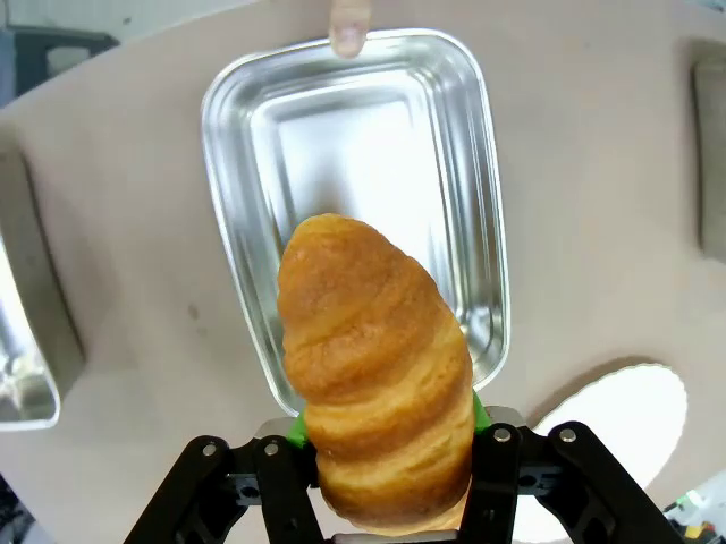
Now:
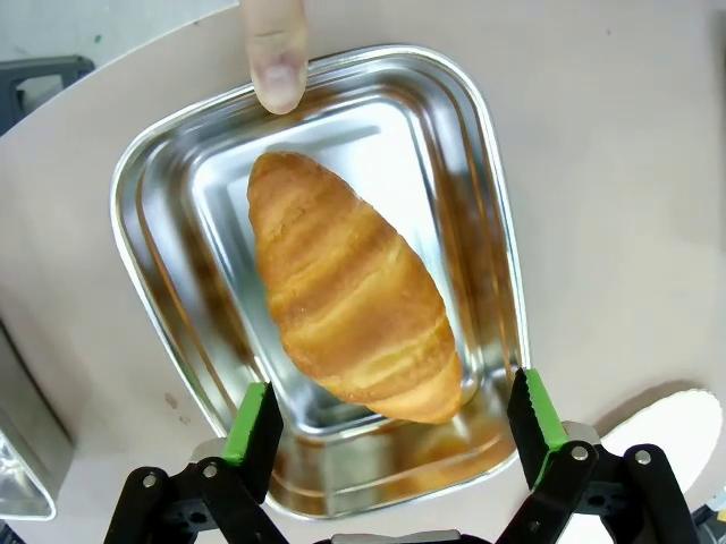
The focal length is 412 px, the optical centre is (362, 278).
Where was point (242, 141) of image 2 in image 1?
[297, 89]
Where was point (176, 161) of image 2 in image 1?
[246, 98]
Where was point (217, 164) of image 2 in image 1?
[274, 107]
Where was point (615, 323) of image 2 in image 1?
[585, 288]
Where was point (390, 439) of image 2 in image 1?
hidden
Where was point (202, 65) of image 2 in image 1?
[273, 31]
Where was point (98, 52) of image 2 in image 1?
[125, 32]
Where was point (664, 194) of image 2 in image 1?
[630, 181]
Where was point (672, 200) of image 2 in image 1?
[637, 187]
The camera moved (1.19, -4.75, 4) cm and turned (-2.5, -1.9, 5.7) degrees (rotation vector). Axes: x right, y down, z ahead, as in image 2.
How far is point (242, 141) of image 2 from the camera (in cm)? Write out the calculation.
Same point in image 1: (297, 89)
Lens distortion: too large to triangulate
Estimated depth ≈ 15.7 cm
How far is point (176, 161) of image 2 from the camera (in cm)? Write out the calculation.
Same point in image 1: (246, 98)
Lens distortion: too large to triangulate
Estimated depth ≈ 14.7 cm
